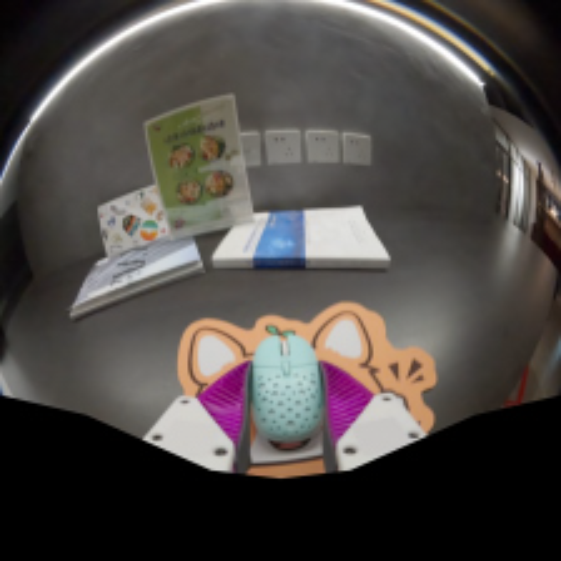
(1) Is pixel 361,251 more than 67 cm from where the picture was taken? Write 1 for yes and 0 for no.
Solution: 0
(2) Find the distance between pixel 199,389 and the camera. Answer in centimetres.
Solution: 18.0 cm
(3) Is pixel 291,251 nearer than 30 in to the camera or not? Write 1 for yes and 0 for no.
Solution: 1
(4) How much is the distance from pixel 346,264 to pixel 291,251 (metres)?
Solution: 0.092 m
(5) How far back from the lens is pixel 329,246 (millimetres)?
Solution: 365 mm
